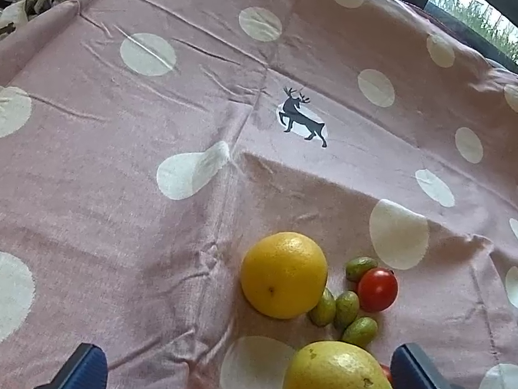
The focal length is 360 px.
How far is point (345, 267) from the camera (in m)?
0.27
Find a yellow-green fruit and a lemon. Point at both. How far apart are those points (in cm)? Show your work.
Yellow-green fruit: at (335, 386), depth ≈ 15.3 cm
Lemon: at (283, 272), depth ≈ 19.9 cm
Gap across the image ≈ 5.4 cm
Depth gap = 19.9 − 15.3 = 4.6 cm
Straight-line distance = √(gap across the image² + depth gap²) = √(5.4² + 4.6²) = 7.1 cm
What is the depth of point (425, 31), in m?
0.51
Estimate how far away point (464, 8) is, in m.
0.98
